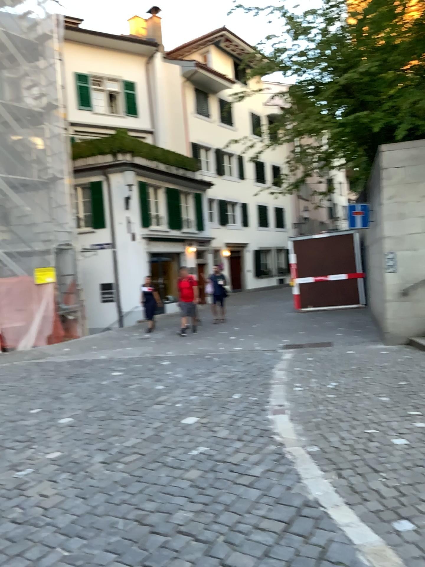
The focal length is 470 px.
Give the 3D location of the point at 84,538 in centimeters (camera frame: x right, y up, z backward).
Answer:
(-71, -145, -263)

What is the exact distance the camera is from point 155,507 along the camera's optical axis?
9.61ft

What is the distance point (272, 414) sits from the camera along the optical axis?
15.4ft

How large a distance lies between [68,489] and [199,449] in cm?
108

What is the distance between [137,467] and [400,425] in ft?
7.26

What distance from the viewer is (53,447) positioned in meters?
4.11

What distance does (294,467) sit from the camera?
134 inches

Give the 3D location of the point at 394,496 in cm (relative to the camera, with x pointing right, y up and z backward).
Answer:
(109, -131, -283)

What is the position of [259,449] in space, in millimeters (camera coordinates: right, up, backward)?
(381, -1384, -3801)

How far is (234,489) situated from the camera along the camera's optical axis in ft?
10.2

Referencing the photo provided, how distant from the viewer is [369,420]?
165 inches

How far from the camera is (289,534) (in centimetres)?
256

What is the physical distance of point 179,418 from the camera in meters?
4.74

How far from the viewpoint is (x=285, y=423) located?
14.4 feet
